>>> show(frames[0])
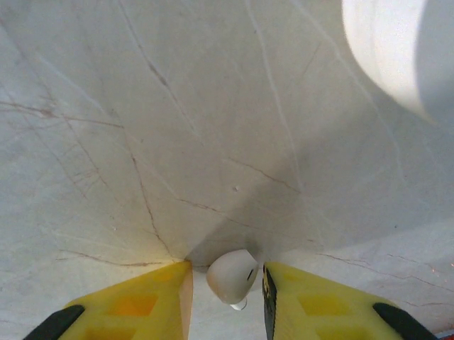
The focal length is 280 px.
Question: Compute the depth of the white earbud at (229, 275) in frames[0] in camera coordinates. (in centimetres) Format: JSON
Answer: {"estimate_cm": 8.4}

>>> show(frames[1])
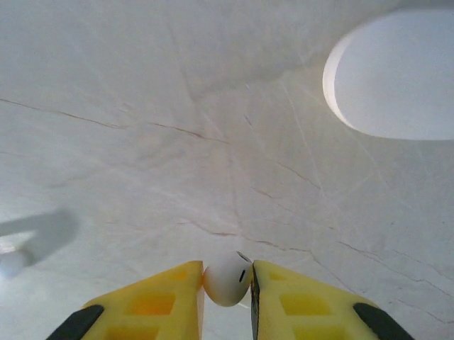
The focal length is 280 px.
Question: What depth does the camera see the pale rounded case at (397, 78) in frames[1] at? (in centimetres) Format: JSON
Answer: {"estimate_cm": 8.8}

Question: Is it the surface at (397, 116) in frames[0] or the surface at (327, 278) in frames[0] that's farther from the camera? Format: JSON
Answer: {"estimate": "surface at (327, 278) in frames[0]"}

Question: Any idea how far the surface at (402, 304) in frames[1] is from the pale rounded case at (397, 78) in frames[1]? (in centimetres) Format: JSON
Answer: {"estimate_cm": 12.9}

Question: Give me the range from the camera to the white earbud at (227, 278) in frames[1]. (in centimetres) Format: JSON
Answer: {"estimate_cm": 8.2}

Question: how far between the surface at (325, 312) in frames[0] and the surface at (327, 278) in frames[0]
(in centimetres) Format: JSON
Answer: {"estimate_cm": 3.9}

